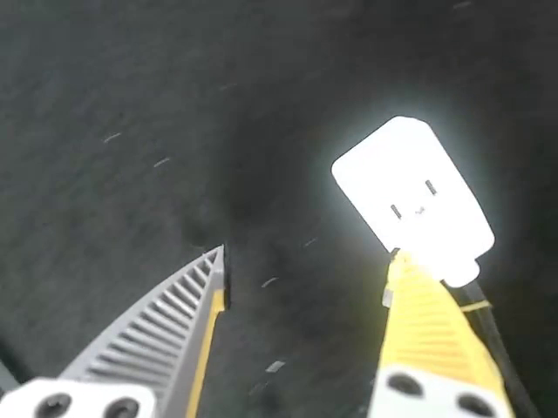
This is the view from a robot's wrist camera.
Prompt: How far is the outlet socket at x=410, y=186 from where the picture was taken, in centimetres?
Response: 11.9 cm.

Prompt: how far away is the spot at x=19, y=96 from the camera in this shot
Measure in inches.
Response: 5.3 in.

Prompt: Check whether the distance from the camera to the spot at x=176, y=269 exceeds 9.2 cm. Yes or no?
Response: Yes.

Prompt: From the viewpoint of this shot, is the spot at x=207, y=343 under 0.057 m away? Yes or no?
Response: No.

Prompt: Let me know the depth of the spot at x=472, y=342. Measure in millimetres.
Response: 84 mm.

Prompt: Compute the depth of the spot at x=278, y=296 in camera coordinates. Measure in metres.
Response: 0.147 m.

